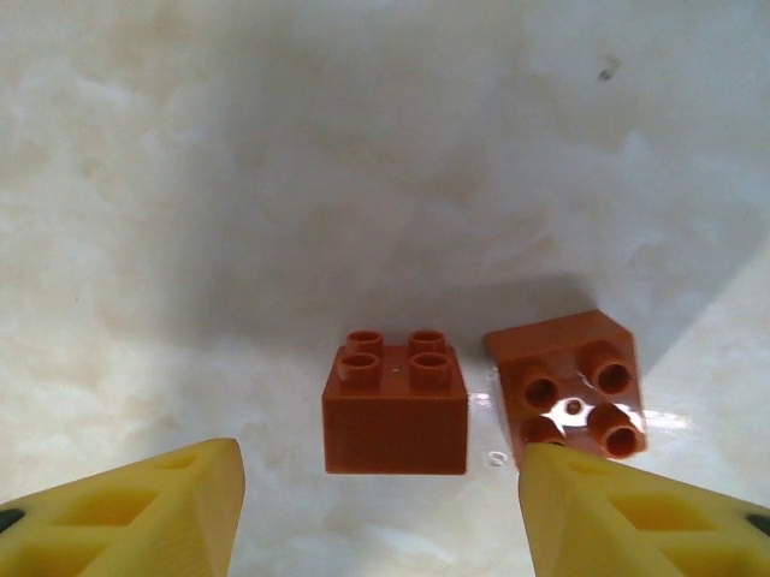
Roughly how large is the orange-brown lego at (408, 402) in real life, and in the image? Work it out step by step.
True size ≈ 3.0 cm
Edges: (323, 402), (467, 402)
Size in pixels = 467 - 323 = 144 px
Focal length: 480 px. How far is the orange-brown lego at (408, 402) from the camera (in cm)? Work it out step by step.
Distance from the camera = focal length * true size / size in pixels = 480 * 3.0 / 144 = 10.0 cm
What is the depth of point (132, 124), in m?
0.119
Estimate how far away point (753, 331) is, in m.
0.124
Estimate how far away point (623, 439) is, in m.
0.111
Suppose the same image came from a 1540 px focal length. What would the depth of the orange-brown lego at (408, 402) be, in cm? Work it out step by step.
Distance from the camera = focal length * true size / size in pixels = 1540 * 3.0 / 144 = 32.1 cm
